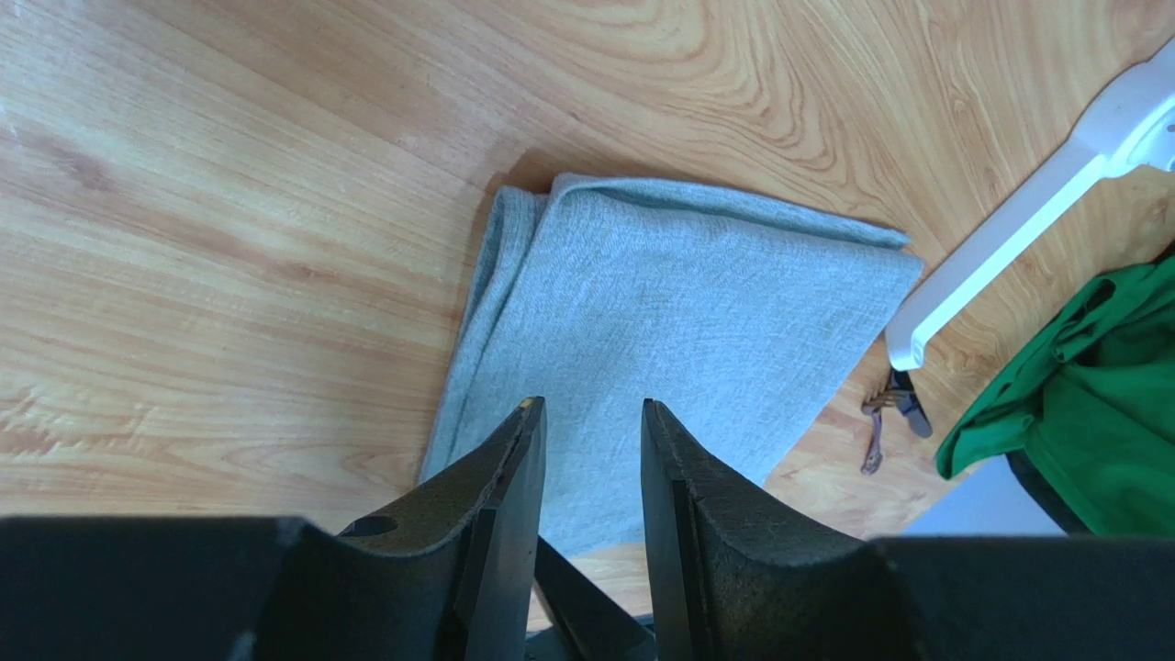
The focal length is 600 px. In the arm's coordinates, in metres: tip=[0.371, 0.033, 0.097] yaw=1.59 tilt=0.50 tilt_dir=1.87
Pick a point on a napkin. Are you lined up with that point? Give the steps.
Napkin: at (689, 317)
Spot straight below the gripper: (481, 245)
Offset right in the image ≈ 0.092 m
Offset up in the image ≈ -0.066 m
Image right, in the arm's axes = (cos(yaw), sin(yaw)) = (cos(1.59), sin(1.59)) = (-0.019, 1.000)
Image up, in the arm's axes = (-sin(yaw), cos(yaw)) = (-1.000, -0.019)
Move = offset right * image right + offset up * image up = 0.092 * (-0.019, 1.000) + (-0.066) * (-1.000, -0.019) = (0.064, 0.093) m
Goal = tip + move = (0.371, 0.033) + (0.064, 0.093) = (0.435, 0.126) m
Length of the move = sqrt(0.064^2 + 0.093^2) = 0.113 m
Lined up (within 0.02 m)? 0.113 >= 0.02, so no
